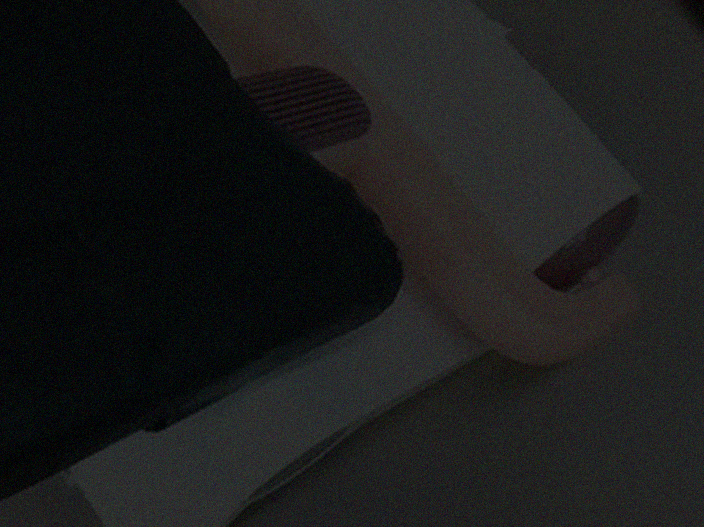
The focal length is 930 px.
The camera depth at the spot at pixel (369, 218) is 15.6 cm.
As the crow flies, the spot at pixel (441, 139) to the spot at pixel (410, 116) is 0.8 cm.
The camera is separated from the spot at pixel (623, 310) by 19.5 cm.
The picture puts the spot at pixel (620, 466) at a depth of 23.1 cm.
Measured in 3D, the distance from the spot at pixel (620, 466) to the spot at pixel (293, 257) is 13.1 cm.
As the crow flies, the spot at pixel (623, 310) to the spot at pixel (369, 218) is 7.0 cm.
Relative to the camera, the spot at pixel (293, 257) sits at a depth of 14.1 cm.
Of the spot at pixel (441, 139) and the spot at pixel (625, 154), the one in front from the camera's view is the spot at pixel (441, 139).
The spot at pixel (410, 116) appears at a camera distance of 19.5 cm.
